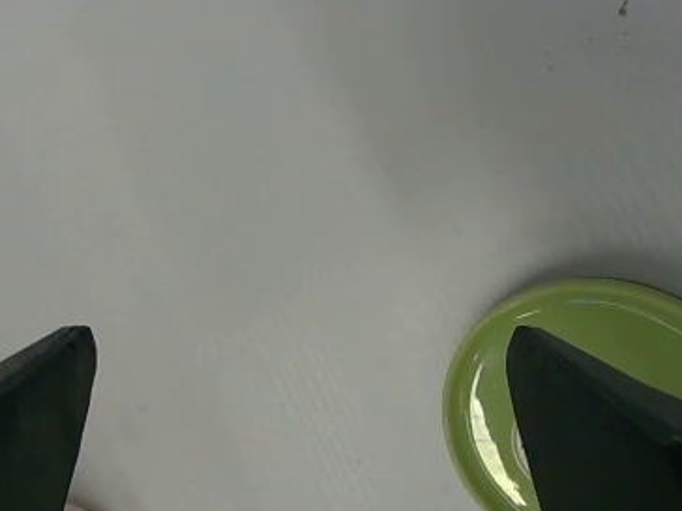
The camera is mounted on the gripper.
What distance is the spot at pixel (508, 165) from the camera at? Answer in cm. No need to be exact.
I'd say 27 centimeters.
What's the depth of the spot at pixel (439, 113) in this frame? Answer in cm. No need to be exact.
Roughly 28 centimeters from the viewpoint.
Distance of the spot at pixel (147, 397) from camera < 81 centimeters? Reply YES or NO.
YES
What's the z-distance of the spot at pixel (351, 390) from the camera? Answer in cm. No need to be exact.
Around 33 centimeters.
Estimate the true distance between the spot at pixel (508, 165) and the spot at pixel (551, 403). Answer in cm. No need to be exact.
Roughly 16 centimeters.
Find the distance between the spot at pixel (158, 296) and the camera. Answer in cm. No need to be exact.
The spot at pixel (158, 296) sits about 37 centimeters away.
